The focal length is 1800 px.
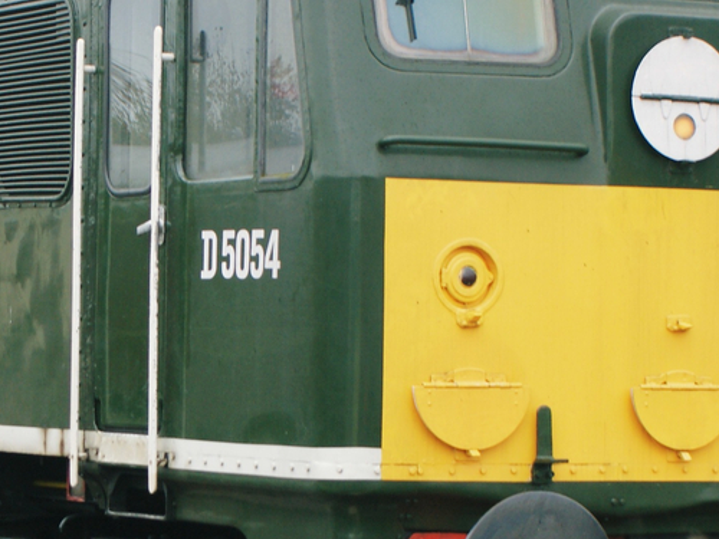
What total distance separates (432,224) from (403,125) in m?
0.30

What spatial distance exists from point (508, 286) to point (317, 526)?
2.92ft

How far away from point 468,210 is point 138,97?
1274mm

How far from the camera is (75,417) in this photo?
5.90 m

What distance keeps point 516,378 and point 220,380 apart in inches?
35.9

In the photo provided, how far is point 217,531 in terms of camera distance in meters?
5.89

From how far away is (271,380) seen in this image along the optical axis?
534 cm

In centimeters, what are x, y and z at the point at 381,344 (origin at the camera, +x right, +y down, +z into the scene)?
(6, 21, 512)

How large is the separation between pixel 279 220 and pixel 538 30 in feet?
3.16

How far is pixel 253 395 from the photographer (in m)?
5.40

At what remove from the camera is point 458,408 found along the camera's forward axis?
5.21 metres

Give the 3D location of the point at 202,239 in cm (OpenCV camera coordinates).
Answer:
(-49, -9, 563)

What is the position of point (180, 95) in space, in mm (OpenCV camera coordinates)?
(-570, -554, 5728)

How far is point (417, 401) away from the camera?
5.15 m

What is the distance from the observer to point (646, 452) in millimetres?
5465

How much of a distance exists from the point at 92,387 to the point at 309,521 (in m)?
1.05

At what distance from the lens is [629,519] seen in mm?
5536

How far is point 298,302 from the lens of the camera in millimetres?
5263
